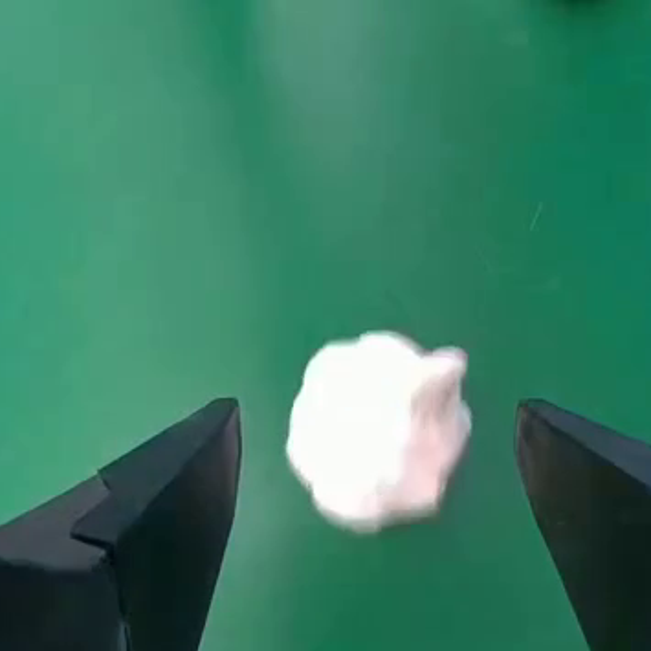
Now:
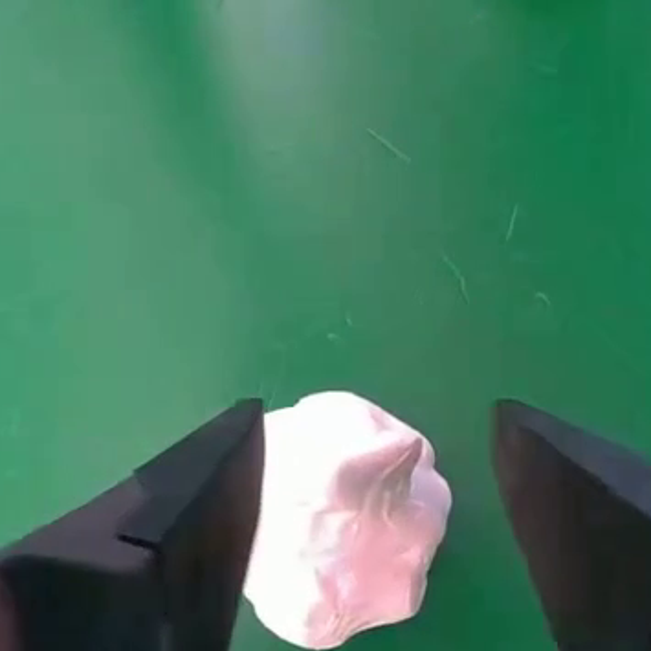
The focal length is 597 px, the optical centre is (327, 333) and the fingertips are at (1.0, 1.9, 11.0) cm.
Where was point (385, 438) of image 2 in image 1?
[425, 364]
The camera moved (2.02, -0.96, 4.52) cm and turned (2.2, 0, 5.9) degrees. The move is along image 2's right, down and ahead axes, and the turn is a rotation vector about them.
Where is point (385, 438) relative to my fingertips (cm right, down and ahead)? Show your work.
Same point in image 1: (425, 364)
Lens distortion: small
Corrected for the turn = (425, 364) rotated by (-2.2, 0, -5.9) degrees = (429, 377)
Shift in y = 377 - 438 = -61 px
Pixels from centre = 377 - 333 = 44 px
Depth = (focal length * move down - pixels from centre * move ahead) / shift = (597 * (-0.96) - 44 * 4.52) / (-61) = (-573.12 - 198.88) / (-61) = -772 / (-61) = 12.7 cm
Right of the camera = (x - centre x) * depth / focal length = (385 - 327) * 12.7 / 597 = 1.2 cm
Down from the camera = (y - centre y) * depth / focal length = (438 - 333) * 12.7 / 597 = 2.2 cm
Offset = (right, down, depth) - fingertips = (1.2, 2.2, 12.7) - (1.0, 1.9, 11.0) = (0.2, 0.3, 1.7) cm
Between the fingers? no
